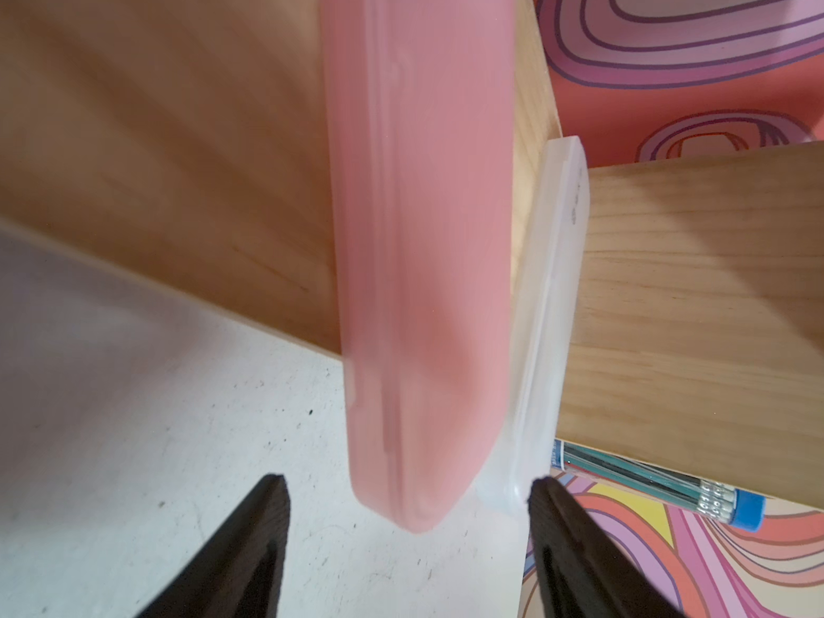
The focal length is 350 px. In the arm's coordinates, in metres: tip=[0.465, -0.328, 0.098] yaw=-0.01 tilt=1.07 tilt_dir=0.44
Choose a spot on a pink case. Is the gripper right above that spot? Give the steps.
Pink case: at (408, 417)
Going straight down, the gripper lands at: (419, 496)
Offset right in the image: about -0.007 m
Offset up in the image: about 0.023 m
Image right, in the arm's axes = (cos(yaw), sin(yaw)) = (cos(-0.01), sin(-0.01)) = (1.000, -0.010)
Image up, in the arm's axes = (-sin(yaw), cos(yaw)) = (0.010, 1.000)
Move = offset right * image right + offset up * image up = -0.007 * (1.000, -0.010) + 0.023 * (0.010, 1.000) = (-0.007, 0.023) m
New position = tip + move = (0.465, -0.328) + (-0.007, 0.023) = (0.458, -0.305) m
Length of the move = sqrt((-0.007)^2 + 0.023^2) = 0.024 m
Lined up (within 0.02 m)? 0.024 >= 0.02, so no
